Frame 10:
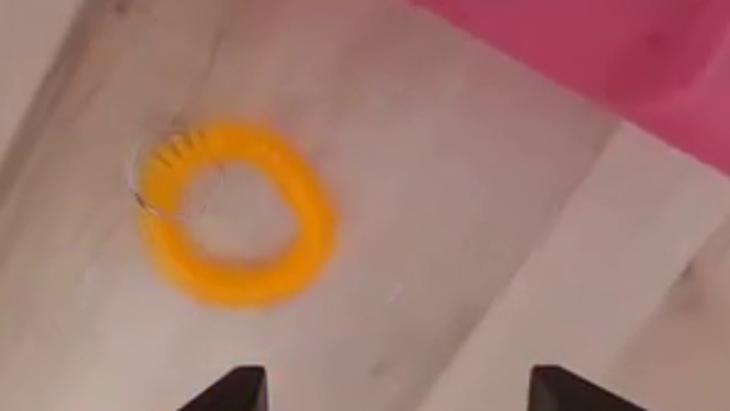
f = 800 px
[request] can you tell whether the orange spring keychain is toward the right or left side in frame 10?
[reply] Left
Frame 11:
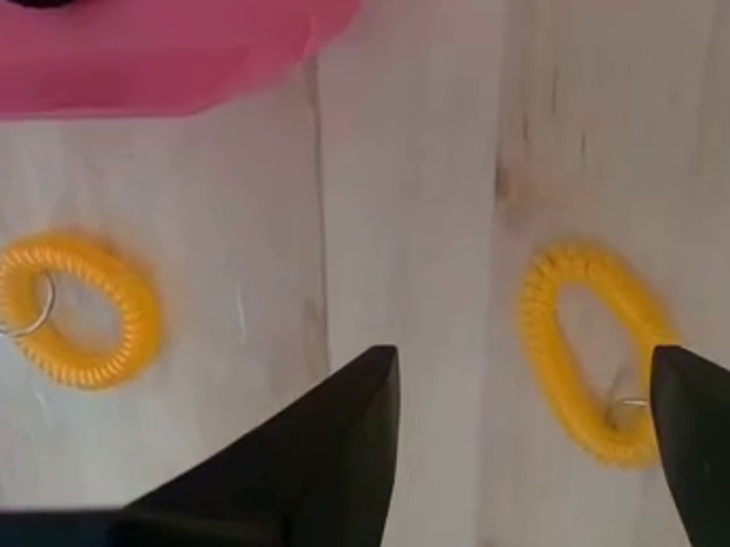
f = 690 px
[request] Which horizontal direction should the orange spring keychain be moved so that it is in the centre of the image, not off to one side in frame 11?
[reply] Right
